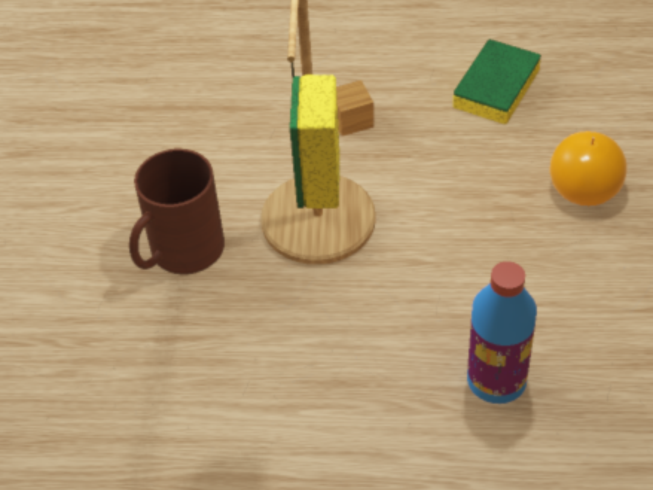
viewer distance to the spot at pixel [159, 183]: 4.2 ft
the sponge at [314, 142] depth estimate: 3.0 ft
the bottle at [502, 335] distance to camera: 3.6 ft
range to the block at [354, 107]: 4.5 ft
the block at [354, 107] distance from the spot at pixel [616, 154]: 1.0 ft
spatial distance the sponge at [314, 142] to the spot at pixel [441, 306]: 1.3 ft
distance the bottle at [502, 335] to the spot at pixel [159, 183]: 1.4 ft
